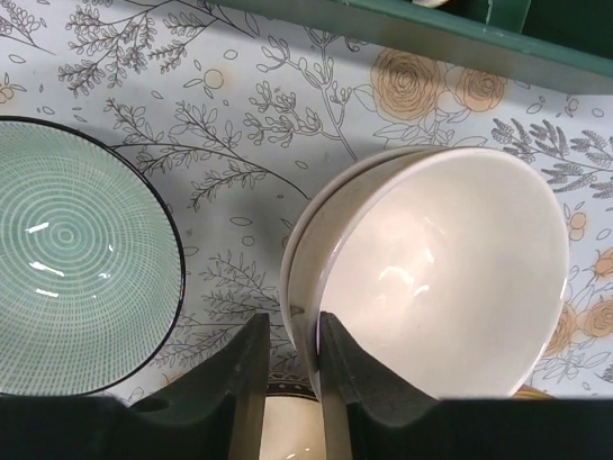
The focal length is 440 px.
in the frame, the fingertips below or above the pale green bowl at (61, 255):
below
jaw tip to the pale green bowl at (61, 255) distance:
128mm
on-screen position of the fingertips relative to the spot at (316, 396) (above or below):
above
